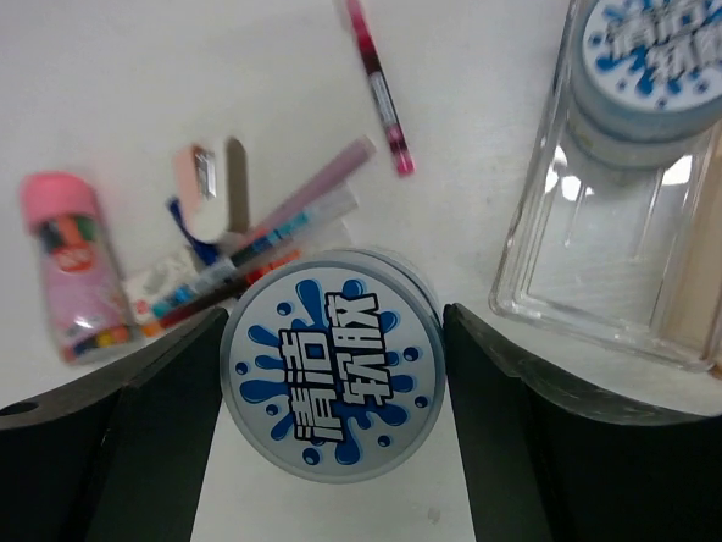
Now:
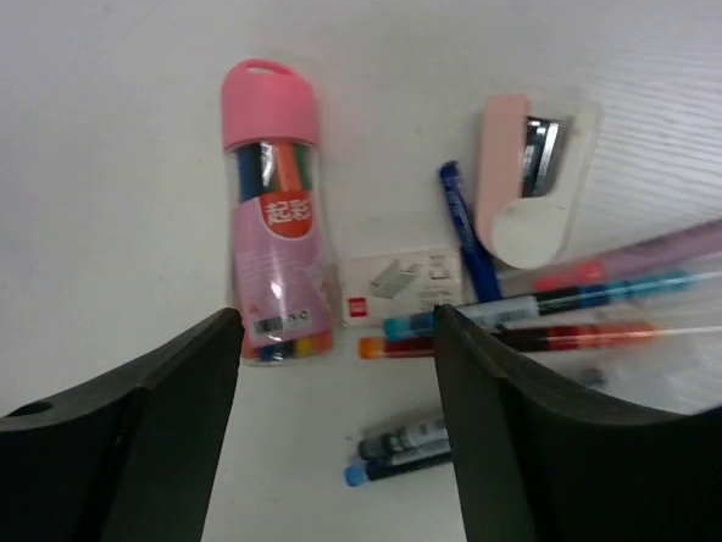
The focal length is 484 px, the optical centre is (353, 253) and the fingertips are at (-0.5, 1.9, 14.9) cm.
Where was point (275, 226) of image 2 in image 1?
[66, 268]
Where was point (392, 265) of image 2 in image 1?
[152, 271]
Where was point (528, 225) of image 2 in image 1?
[207, 216]
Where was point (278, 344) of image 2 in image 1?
[85, 341]
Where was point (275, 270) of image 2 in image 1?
[71, 295]
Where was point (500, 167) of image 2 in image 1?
[187, 189]
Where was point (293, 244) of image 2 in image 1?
[81, 277]
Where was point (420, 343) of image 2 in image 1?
[180, 313]
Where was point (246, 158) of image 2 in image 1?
[42, 231]
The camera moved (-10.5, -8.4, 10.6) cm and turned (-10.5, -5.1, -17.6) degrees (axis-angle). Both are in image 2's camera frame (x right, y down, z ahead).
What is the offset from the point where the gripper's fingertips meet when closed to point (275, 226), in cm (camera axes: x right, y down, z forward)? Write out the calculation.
Same point in image 1: (66, 268)
Lens distortion: small
With the camera's turn undone = (66, 268) rotated by (10.5, 5.1, 17.6) degrees = (136, 102)
Parallax in x = 136 - 275 = -139 px
Pixels from centre = 136 - 353 = -217 px
Depth = (focal length · move right - pixels from centre · move ahead) / parallax = (484 · (-10.5) - (-217) · 10.6) / (-139) = (-5082 - (-2300.2)) / (-139) = -2781.8 / (-139) = 20.0 cm
Right of the camera = (x - centre x) · depth / focal length = (275 - 353) · 20.0 / 484 = -3.2 cm
Down from the camera = (y - centre y) · depth / focal length = (226 - 253) · 20.0 / 484 = -1.1 cm
Offset = (right, down, depth) - fingertips = (-3.2, -1.1, 20.0) - (-0.5, 1.9, 14.9) = (-2.7, -3.0, 5.1) cm
Between the fingers? no
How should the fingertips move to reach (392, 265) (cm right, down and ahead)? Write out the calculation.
Same point in image 1: (152, 271)
Lens distortion: small
With the camera's turn undone = (152, 271) rotated by (10.5, 5.1, 17.6) degrees = (214, 129)
Parallax in x = 214 - 392 = -178 px
Pixels from centre = 214 - 353 = -139 px
Depth = (focal length · move right - pixels from centre · move ahead) / parallax = (484 · (-10.5) - (-139) · 10.6) / (-178) = (-5082 - (-1473.4)) / (-178) = -3608.6 / (-178) = 20.3 cm
Right of the camera = (x - centre x) · depth / focal length = (392 - 353) · 20.3 / 484 = 1.6 cm
Down from the camera = (y - centre y) · depth / focal length = (265 - 253) · 20.3 / 484 = 0.5 cm
Offset = (right, down, depth) - fingertips = (1.6, 0.5, 20.3) - (-0.5, 1.9, 14.9) = (2.1, -1.4, 5.4) cm
Between the fingers? no
